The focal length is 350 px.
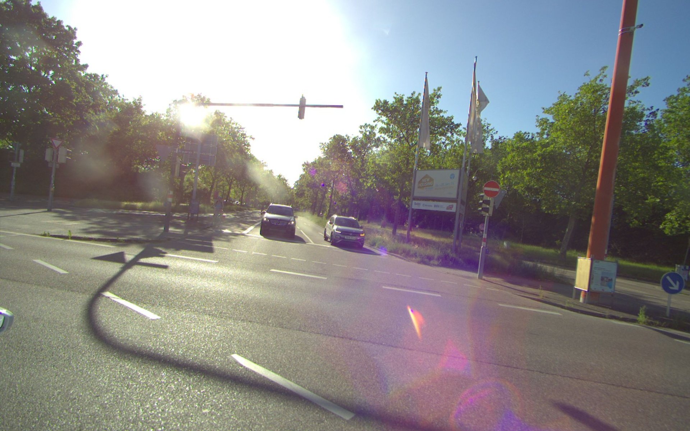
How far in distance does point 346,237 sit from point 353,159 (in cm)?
2239

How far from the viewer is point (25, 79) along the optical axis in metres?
24.1

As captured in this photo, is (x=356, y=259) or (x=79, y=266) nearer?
(x=79, y=266)

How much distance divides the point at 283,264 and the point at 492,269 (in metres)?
9.86

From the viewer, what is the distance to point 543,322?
7.24 metres

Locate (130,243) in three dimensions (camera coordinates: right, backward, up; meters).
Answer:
(-6.52, -10.73, -0.53)

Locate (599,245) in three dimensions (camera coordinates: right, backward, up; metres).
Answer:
(7.38, -10.36, -0.57)

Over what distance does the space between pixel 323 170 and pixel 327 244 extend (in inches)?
853

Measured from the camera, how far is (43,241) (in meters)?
9.04

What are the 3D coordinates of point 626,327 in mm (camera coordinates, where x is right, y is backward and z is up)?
(6297, -7961, -2200)

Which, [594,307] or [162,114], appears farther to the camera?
[162,114]

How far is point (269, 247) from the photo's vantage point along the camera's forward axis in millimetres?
14010

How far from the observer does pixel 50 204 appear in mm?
22751

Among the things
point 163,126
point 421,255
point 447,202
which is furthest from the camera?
point 163,126

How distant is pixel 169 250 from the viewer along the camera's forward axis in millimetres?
10175

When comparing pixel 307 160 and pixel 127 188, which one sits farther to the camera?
pixel 307 160

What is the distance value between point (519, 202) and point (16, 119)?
45.6 m

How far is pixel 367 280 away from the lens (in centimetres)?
954

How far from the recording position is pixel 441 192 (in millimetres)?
19081

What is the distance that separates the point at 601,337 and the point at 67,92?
109 feet

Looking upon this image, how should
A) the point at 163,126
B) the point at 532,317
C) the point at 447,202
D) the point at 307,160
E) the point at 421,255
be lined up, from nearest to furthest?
1. the point at 532,317
2. the point at 421,255
3. the point at 447,202
4. the point at 163,126
5. the point at 307,160

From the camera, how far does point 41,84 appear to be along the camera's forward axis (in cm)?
2482

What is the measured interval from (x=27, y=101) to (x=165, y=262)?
1229 inches
